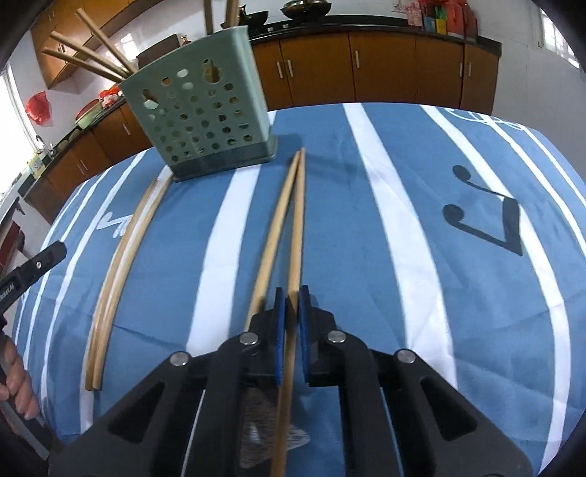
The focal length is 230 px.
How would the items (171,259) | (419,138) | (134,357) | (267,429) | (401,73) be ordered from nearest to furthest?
(267,429)
(134,357)
(171,259)
(419,138)
(401,73)

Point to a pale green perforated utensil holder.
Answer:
(205, 110)

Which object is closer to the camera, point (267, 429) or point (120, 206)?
point (267, 429)

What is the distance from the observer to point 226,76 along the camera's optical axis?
0.485 ft

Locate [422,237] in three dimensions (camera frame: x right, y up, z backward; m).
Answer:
(0.090, 0.001, -0.138)

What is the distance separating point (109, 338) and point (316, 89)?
1381mm

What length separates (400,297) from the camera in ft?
0.386

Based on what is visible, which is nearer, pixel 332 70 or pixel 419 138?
pixel 419 138

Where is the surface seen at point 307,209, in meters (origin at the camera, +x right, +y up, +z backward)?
(0.012, 0.023, -0.173)

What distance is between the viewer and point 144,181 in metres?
0.272

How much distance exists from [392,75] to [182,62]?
1355 mm

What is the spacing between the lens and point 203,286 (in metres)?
0.147

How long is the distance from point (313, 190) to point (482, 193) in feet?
0.532

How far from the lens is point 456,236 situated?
13.2cm

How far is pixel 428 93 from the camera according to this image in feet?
3.329

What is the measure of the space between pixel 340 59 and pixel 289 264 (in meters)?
1.305

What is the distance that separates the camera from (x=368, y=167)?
0.629 feet

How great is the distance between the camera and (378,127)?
0.775 ft
